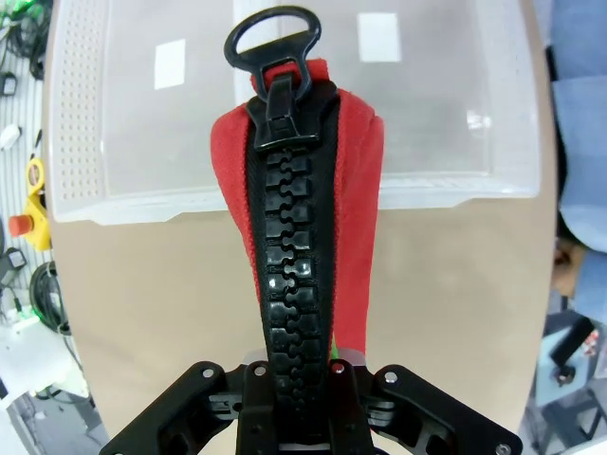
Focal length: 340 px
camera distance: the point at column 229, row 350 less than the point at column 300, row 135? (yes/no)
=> No
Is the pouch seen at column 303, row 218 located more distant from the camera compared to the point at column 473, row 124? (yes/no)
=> No
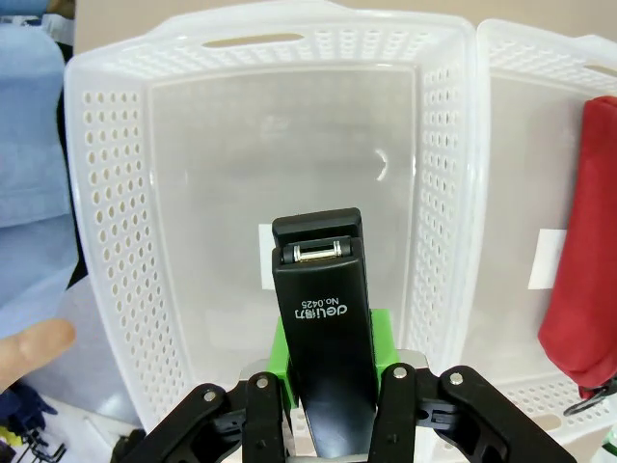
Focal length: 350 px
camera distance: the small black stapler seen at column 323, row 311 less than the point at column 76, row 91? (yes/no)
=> Yes
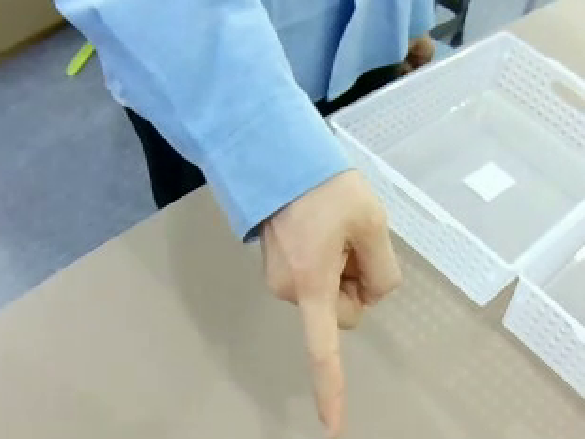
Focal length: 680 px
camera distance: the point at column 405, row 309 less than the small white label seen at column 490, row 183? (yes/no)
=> Yes
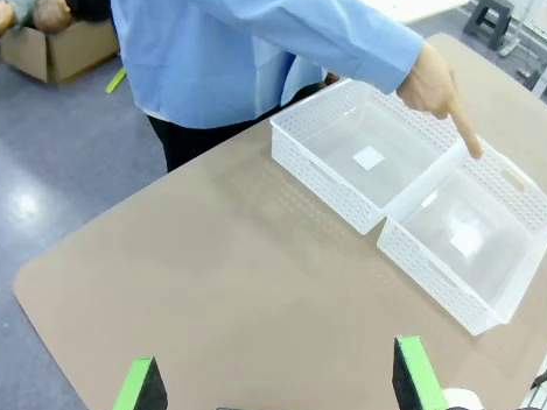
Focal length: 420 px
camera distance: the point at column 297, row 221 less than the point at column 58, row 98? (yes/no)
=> Yes
